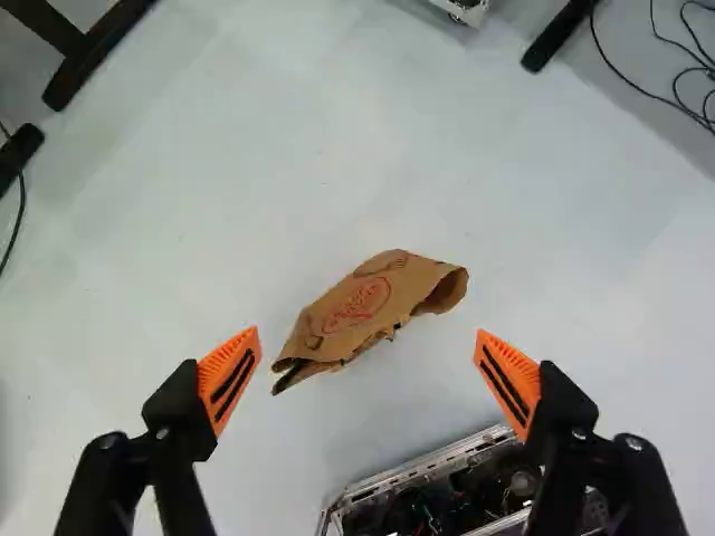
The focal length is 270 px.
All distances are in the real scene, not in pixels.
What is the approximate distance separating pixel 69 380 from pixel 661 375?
1.714m

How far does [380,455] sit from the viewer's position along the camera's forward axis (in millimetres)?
738

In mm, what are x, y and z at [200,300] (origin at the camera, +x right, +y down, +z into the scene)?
(-495, 67, 784)

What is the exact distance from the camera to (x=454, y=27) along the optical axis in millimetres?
788

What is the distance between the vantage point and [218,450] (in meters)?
0.756

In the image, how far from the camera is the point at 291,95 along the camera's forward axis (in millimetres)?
807

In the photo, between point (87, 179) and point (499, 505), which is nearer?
point (499, 505)

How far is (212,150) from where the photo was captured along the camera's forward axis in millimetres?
810

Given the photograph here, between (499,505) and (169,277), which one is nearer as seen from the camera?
(499,505)

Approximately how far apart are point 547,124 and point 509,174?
18.4cm

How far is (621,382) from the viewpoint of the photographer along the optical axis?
0.702 meters

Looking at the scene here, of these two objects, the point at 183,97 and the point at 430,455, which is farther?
the point at 183,97

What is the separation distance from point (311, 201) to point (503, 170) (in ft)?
1.831

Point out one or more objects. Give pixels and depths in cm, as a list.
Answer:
- bag (363, 309): 57.0 cm

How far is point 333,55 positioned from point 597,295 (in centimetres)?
103.6

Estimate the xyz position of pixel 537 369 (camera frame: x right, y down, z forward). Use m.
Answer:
(0.085, 0.045, 0.133)

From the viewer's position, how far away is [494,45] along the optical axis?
2.547 ft

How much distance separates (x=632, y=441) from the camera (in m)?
0.098
